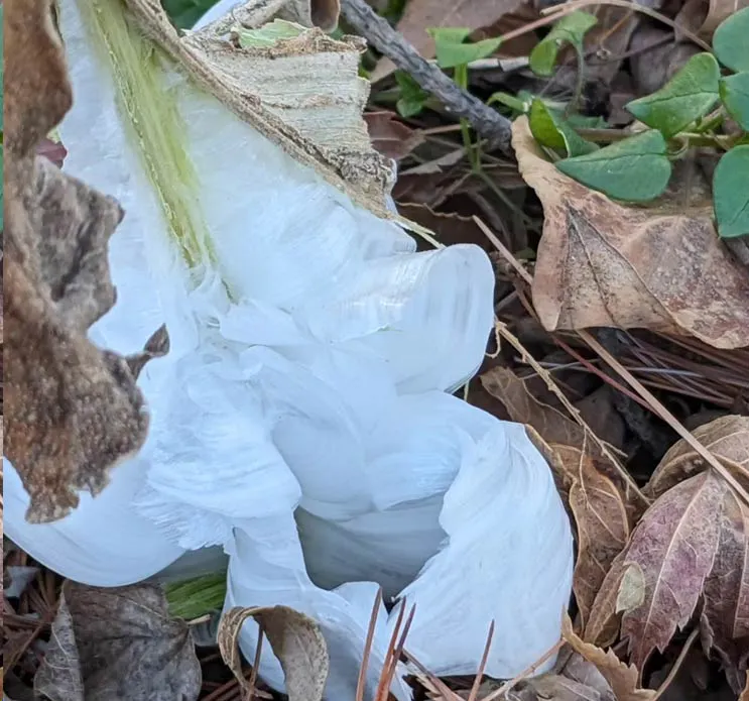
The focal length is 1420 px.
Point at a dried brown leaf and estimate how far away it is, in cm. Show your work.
Location: (664, 567)
Edge pixels: (630, 658), (713, 472)
Size in pixels = sqrt((713 - 630)**2 + (658 - 472)**2) = 204 px
Physical size ~ 3.0 cm
Depth = focal length * physical size / size in pixels = 1420 * 3.0 / 204 = 20.9 cm
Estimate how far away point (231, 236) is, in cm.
18.9
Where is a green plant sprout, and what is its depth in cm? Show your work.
Location: (459, 65)
Edge pixels: (456, 27), (476, 172)
Size in pixels = sqrt((476 - 456)**2 + (172 - 27)**2) = 146 px
Physical size ~ 2.6 cm
Depth = focal length * physical size / size in pixels = 1420 * 2.6 / 146 = 25.3 cm
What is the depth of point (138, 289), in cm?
18.0
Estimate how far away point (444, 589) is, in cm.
19.5
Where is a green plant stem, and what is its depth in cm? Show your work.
Location: (464, 121)
Edge pixels: (459, 66), (474, 171)
Size in pixels = sqrt((474 - 459)**2 + (171 - 66)**2) = 106 px
Physical size ~ 1.9 cm
Depth = focal length * physical size / size in pixels = 1420 * 1.9 / 106 = 25.5 cm
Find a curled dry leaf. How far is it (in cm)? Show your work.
Location: (574, 482)
Edge pixels: (503, 367), (610, 565)
Size in pixels = sqrt((610 - 503)**2 + (565 - 367)**2) = 225 px
Physical size ~ 3.4 cm
Depth = focal length * physical size / size in pixels = 1420 * 3.4 / 225 = 21.5 cm
